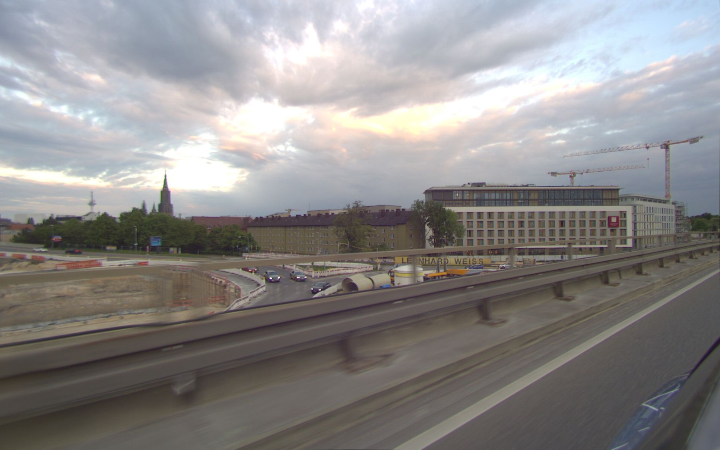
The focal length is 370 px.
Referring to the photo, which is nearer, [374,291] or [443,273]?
[374,291]

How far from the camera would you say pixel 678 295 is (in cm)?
767

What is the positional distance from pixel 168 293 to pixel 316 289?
117 feet

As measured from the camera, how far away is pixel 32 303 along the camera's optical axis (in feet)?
207

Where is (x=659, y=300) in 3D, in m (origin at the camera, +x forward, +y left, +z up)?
(7.24, -5.92, -1.49)

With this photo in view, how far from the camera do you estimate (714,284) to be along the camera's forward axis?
911 centimetres

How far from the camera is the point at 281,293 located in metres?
53.9

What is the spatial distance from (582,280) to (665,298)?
64.8 inches

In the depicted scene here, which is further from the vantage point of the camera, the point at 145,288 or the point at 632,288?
the point at 145,288

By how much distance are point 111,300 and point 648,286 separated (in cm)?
8105

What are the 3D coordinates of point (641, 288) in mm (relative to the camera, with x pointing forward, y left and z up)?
(7702, -5928, -1345)

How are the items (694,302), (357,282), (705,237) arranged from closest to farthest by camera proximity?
(694,302) < (705,237) < (357,282)

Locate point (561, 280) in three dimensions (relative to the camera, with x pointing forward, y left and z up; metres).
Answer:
(6.53, -3.62, -1.01)

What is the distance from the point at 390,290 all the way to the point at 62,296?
192 feet

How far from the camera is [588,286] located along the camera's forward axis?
24.7ft

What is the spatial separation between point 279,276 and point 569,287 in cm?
6576

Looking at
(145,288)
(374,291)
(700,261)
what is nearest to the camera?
(700,261)

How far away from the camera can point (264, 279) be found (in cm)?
5843

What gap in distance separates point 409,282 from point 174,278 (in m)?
63.4

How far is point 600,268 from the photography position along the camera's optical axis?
24.4ft

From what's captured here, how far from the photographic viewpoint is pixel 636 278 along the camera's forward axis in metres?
8.89

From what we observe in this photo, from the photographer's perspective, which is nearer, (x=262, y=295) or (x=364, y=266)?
(x=262, y=295)

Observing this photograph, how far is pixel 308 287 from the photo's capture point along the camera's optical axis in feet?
195
